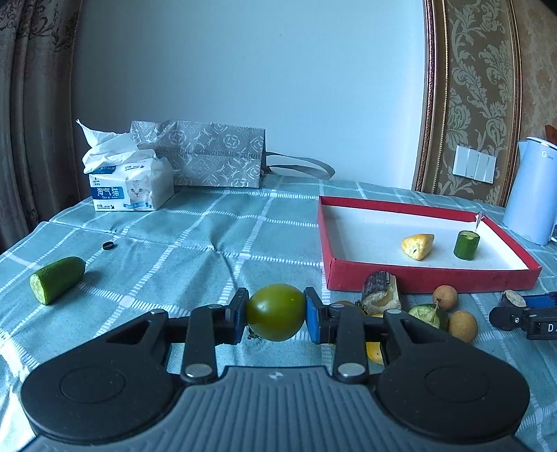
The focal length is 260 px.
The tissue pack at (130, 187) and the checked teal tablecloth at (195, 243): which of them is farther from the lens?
the tissue pack

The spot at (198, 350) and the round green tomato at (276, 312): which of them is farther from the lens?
the round green tomato at (276, 312)

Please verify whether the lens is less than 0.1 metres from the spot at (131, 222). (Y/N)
N

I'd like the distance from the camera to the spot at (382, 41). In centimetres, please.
around 56.1 centimetres

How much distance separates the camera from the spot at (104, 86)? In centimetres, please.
around 69.4 centimetres

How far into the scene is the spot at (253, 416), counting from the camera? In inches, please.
around 1.8 inches

